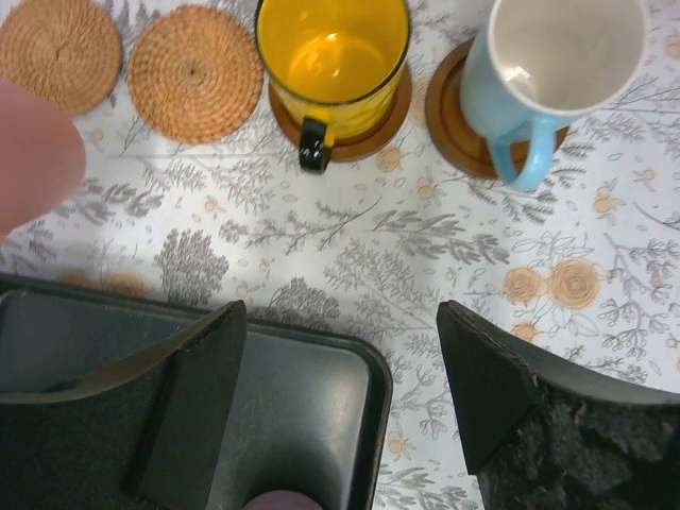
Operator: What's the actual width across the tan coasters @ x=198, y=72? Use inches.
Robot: ~4.1 inches
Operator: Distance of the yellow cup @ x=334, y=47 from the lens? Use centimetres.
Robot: ~30.8 centimetres
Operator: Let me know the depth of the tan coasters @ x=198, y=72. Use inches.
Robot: ~12.6 inches
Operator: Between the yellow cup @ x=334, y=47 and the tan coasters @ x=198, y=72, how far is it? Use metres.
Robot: ~0.108 metres
